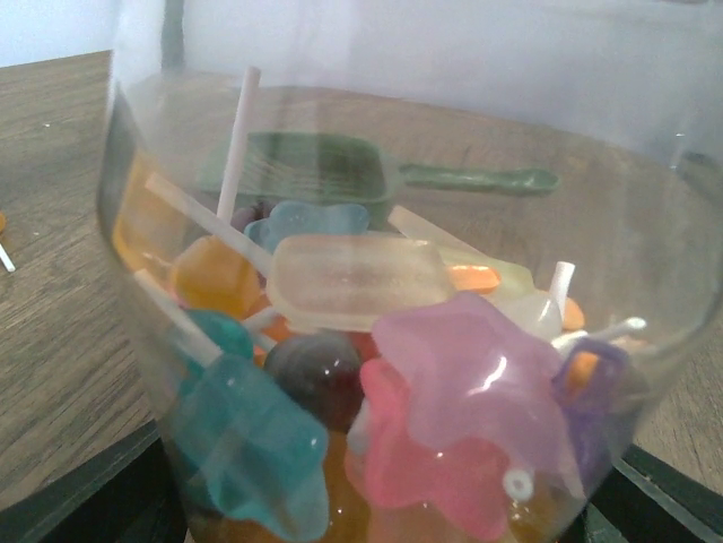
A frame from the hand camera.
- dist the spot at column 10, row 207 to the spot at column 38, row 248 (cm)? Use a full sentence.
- From the spot at column 10, row 207 to the spot at column 38, row 248 it is 4.6 cm.
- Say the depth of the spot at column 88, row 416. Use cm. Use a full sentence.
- Along the camera's viewing axis, the spot at column 88, row 416 is 12.6 cm out.
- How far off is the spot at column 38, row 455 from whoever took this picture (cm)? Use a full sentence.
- By my estimate, the spot at column 38, row 455 is 11.6 cm from the camera.
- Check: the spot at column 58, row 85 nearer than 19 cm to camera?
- No.
